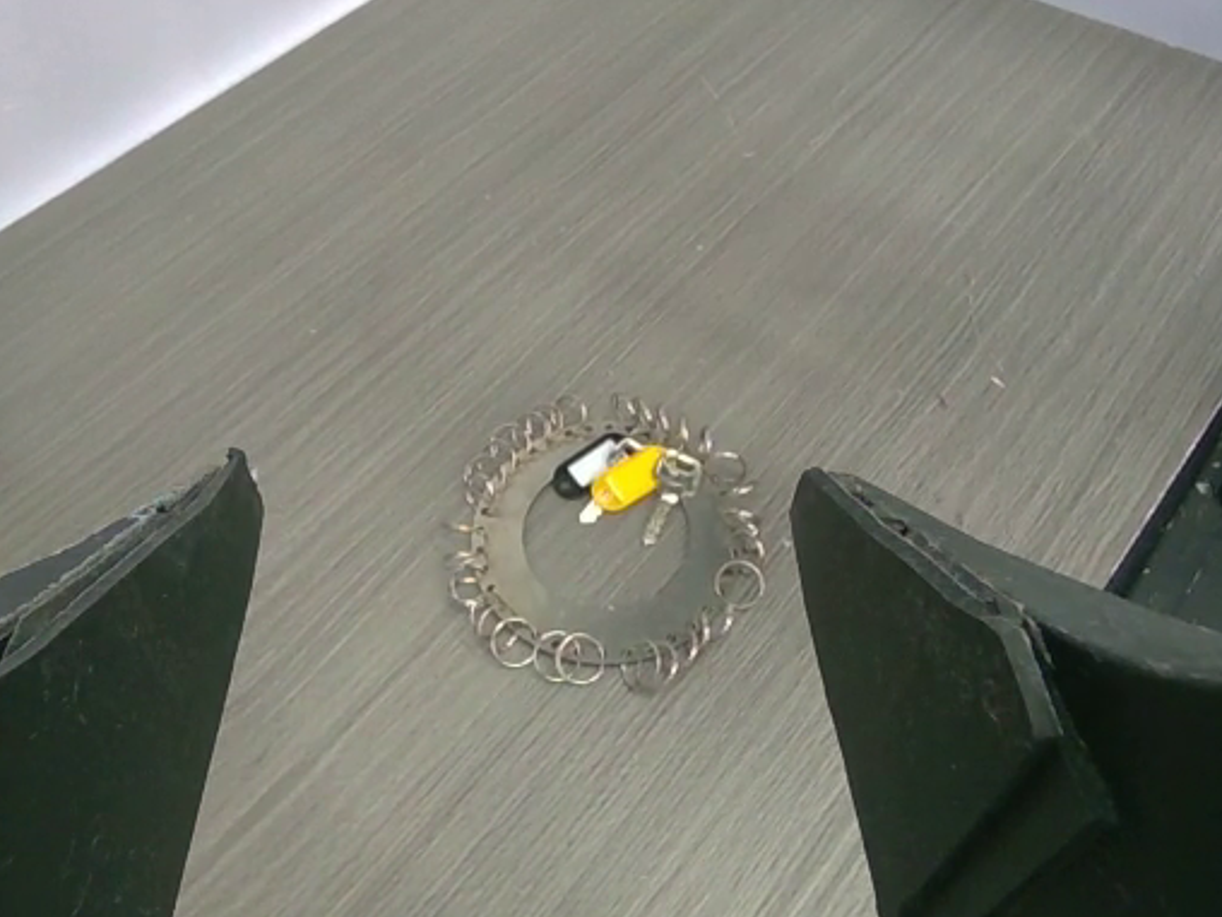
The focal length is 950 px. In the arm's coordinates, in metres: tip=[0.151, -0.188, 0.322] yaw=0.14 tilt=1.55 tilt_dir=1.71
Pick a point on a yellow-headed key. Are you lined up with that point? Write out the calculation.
Yellow-headed key: pixel (629, 480)
Where the gripper would land if it went straight down: (618, 882)
Error right in the image ≈ 0.015 m
Error up in the image ≈ 0.189 m
Image right, in the arm's axes = (cos(yaw), sin(yaw)) = (cos(0.14), sin(0.14)) = (0.990, 0.140)
Image up, in the arm's axes = (-sin(yaw), cos(yaw)) = (-0.140, 0.990)
Move = error right × image right + error up × image up = 0.015 × (0.990, 0.140) + 0.189 × (-0.140, 0.990) = (-0.012, 0.189) m
Goal = tip + move = (0.151, -0.188) + (-0.012, 0.189) = (0.139, 0.001) m
Distance to move = √((-0.012)² + 0.189²) = 0.189 m
Lined up (within 0.02 m)? 0.189 ≥ 0.02, so no
